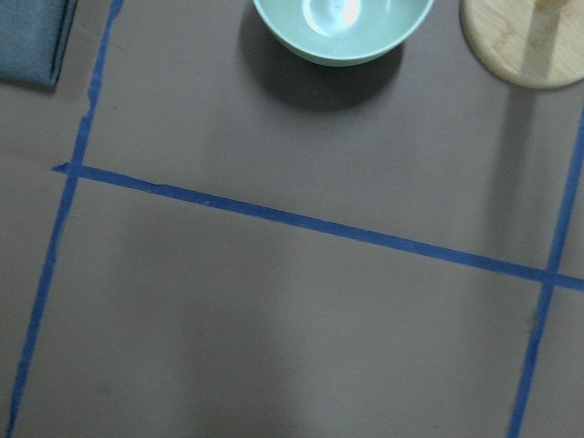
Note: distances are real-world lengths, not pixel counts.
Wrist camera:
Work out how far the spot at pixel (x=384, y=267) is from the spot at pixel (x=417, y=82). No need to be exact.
6 in

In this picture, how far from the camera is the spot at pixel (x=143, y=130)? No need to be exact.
14 in

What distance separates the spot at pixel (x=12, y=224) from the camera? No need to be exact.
14 in

